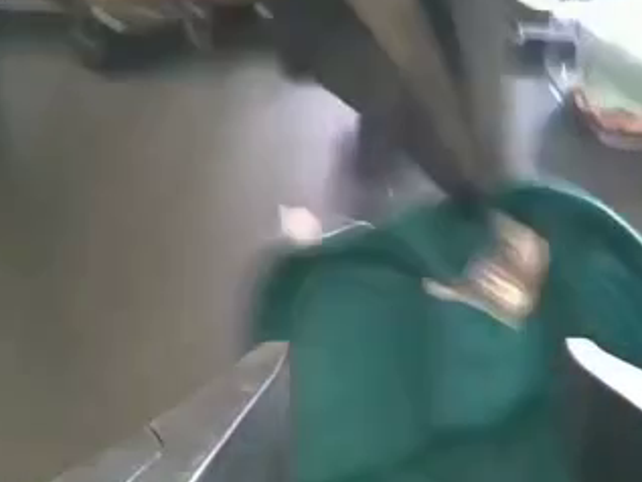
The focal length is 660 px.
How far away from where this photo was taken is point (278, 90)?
47.9 centimetres

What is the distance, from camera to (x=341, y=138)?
1.426 ft

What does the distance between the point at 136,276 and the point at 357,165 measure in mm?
157

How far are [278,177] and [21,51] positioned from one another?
0.762 feet

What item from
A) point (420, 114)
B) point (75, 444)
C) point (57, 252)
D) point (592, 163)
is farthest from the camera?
point (592, 163)

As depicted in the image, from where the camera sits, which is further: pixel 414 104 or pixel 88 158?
pixel 88 158

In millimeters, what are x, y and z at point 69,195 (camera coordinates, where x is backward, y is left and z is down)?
(-366, 134, -24)

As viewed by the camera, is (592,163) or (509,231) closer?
(509,231)

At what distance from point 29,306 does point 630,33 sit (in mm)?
421

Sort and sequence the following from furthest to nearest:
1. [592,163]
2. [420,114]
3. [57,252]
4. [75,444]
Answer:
[592,163], [57,252], [75,444], [420,114]

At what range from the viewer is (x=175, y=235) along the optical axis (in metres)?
0.347

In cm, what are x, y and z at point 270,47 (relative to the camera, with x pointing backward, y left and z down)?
(-53.1, 3.9, -15.3)

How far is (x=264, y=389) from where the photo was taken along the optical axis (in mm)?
84

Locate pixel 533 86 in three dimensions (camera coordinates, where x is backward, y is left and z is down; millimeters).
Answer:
(-524, -172, -125)

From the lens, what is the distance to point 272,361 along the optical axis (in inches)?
3.73

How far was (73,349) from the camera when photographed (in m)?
0.285

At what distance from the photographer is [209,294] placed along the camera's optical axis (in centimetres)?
31.6

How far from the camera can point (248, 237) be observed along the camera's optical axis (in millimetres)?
350

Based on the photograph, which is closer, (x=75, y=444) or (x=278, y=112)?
(x=75, y=444)

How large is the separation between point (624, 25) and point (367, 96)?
14.98 inches

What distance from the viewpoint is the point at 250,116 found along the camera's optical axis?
447 mm

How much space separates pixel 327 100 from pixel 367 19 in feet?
1.081

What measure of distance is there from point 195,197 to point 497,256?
24.4 centimetres
